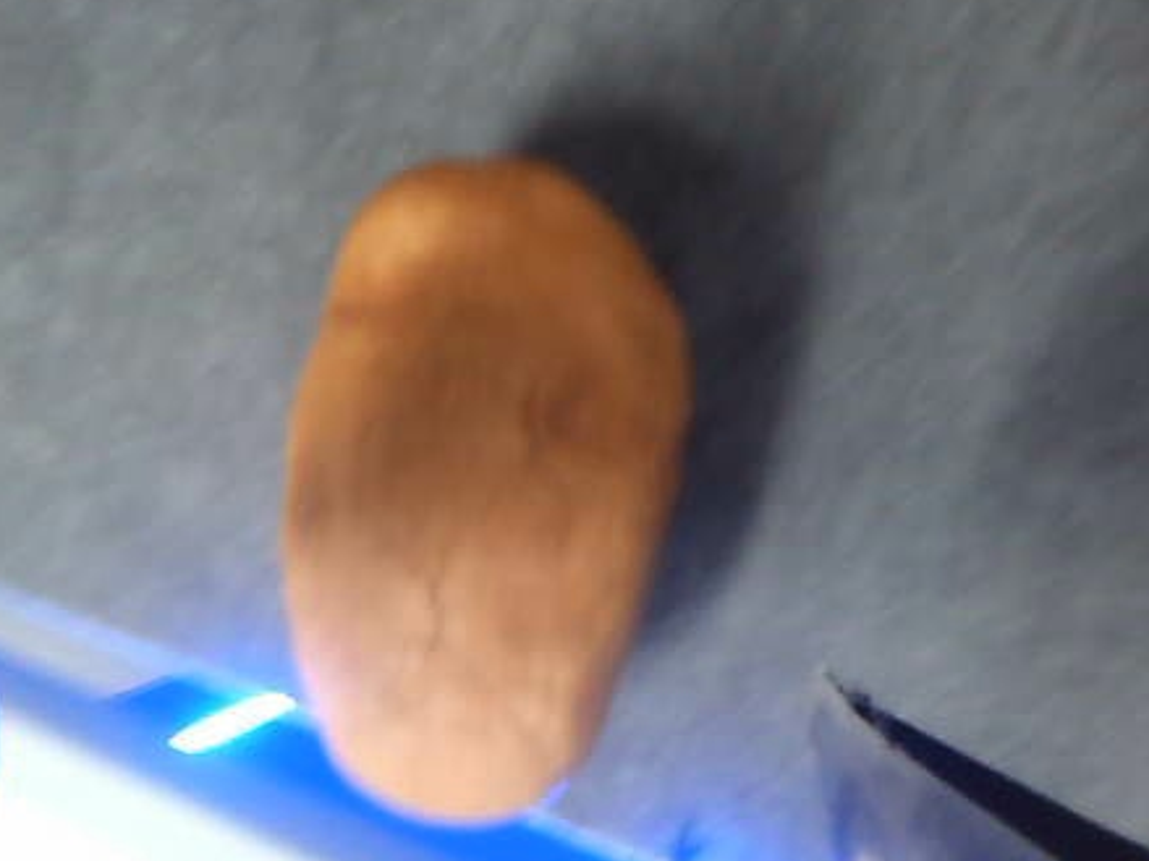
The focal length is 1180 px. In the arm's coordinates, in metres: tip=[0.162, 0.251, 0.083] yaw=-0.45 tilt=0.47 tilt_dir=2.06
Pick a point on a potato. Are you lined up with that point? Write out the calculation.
Potato: at (488, 488)
Where the gripper would land: (494, 656)
Offset right in the picture ≈ -0.001 m
Offset up in the picture ≈ 0.023 m
Picture right, in the arm's axes = (cos(yaw), sin(yaw)) = (cos(-0.45), sin(-0.45)) = (0.900, -0.435)
Picture up, in the arm's axes = (-sin(yaw), cos(yaw)) = (0.435, 0.900)
Move = offset right × picture right + offset up × picture up = -0.001 × (0.900, -0.435) + 0.023 × (0.435, 0.900) = (0.009, 0.021) m
Goal = tip + move = (0.162, 0.251) + (0.009, 0.021) = (0.171, 0.272) m
Length of the move = √(0.009² + 0.021²) = 0.023 m
Lined up (within 0.02 m)? 0.023 ≥ 0.02, so no
